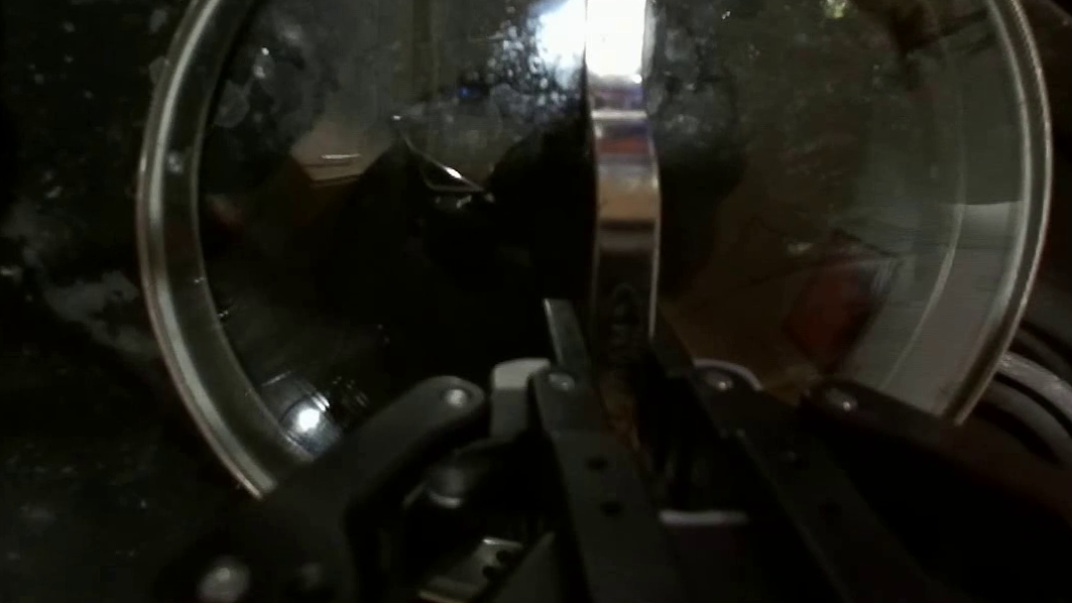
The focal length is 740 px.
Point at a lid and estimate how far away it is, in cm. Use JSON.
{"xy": [367, 208], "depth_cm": 21.3}
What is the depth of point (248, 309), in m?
0.216
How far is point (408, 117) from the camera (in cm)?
20.5
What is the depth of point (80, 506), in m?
0.254
